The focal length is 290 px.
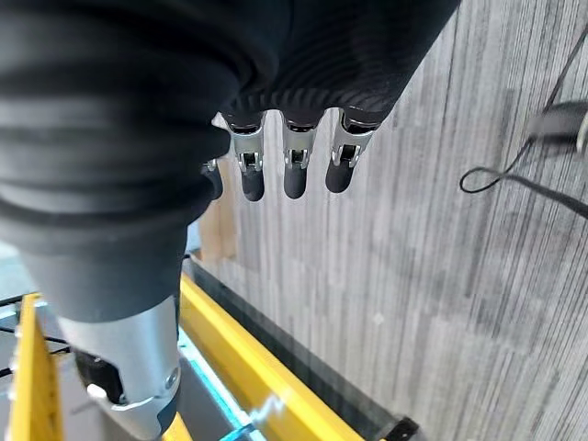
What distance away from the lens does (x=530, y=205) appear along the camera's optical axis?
481 mm

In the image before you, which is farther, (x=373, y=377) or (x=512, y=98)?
(x=373, y=377)

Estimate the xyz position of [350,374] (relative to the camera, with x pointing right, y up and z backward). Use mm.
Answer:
(228, -453, -942)

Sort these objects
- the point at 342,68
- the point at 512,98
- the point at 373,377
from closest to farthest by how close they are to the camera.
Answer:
the point at 342,68
the point at 512,98
the point at 373,377

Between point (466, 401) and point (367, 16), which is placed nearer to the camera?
point (367, 16)

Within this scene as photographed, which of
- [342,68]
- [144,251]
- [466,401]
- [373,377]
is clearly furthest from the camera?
[373,377]

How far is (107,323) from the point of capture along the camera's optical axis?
0.062 meters

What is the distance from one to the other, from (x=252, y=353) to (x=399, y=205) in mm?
712

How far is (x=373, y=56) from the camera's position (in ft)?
0.246

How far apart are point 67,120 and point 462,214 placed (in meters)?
0.651

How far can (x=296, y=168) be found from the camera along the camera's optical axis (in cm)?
17.5

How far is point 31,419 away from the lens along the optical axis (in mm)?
739

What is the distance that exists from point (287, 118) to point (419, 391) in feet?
2.805

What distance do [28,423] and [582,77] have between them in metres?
1.273

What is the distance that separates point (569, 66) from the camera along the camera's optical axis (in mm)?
401

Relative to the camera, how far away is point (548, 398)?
52.1 centimetres

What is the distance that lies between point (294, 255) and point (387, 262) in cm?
36.0

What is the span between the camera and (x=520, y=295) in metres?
0.524

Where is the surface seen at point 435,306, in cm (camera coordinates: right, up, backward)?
(35.1, -16.2, -65.6)

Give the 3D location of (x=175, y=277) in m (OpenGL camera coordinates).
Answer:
(-0.025, -0.010, -0.069)

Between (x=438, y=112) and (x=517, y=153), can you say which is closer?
(x=517, y=153)

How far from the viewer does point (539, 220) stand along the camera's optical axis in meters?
0.477

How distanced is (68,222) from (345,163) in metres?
0.136
